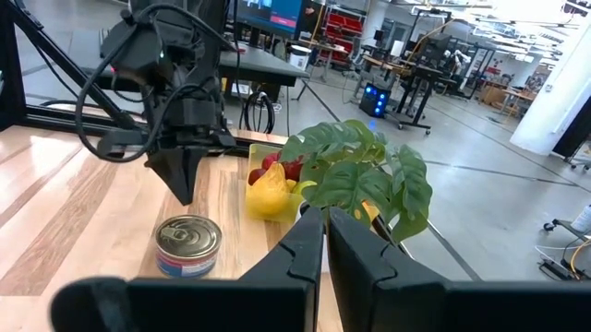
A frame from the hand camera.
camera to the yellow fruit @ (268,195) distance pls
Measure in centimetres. 52 cm
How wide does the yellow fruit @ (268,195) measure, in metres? 0.07 m
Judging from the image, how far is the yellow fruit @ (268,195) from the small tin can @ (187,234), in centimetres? 17 cm
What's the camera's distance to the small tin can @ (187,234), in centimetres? 38 cm
